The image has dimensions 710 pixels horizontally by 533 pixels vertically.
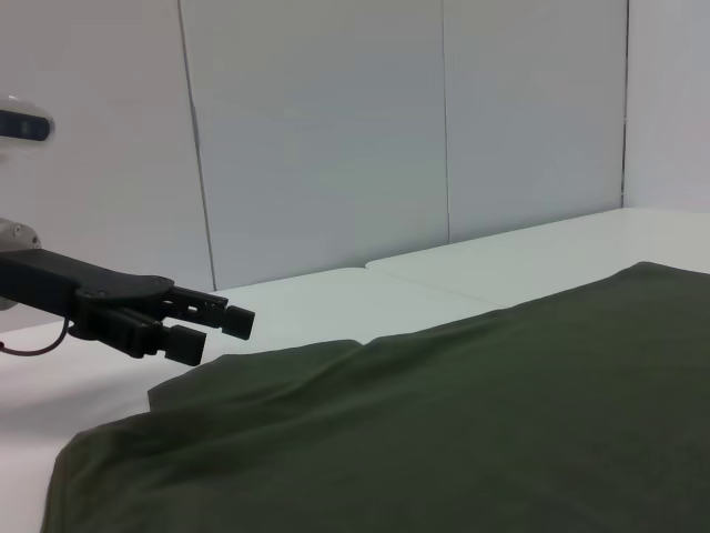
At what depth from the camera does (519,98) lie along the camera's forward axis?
3.515 ft

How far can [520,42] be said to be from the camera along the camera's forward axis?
1.052 metres

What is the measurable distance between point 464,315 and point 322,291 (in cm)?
21.0

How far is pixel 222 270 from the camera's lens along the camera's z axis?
856 millimetres

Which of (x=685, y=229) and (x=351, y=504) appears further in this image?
(x=685, y=229)

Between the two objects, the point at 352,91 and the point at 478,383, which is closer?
the point at 478,383

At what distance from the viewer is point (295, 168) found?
0.889m

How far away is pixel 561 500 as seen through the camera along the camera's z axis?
34.0 centimetres

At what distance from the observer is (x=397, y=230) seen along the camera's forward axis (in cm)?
99.5

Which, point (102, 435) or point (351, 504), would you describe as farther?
point (102, 435)

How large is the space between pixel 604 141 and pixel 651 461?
35.76 inches

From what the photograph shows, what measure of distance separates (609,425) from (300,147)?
23.07 inches

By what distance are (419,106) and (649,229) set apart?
0.395m

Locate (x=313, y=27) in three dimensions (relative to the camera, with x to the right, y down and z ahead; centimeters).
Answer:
(-6.1, -31.1, 87.0)

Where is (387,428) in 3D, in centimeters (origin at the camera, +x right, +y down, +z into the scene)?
(1.7, 10.1, 42.6)

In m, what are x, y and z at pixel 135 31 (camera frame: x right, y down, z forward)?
(-0.252, -0.265, 0.758)

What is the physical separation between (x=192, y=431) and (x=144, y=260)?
0.405m

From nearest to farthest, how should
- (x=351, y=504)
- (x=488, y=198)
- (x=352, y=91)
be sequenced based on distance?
(x=351, y=504)
(x=352, y=91)
(x=488, y=198)

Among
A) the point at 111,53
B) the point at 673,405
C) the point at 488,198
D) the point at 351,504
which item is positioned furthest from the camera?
the point at 488,198

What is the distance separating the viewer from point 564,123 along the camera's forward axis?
44.34 inches

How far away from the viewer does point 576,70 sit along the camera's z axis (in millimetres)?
1117

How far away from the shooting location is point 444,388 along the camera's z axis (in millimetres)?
488

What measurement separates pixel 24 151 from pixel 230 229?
24.4 cm
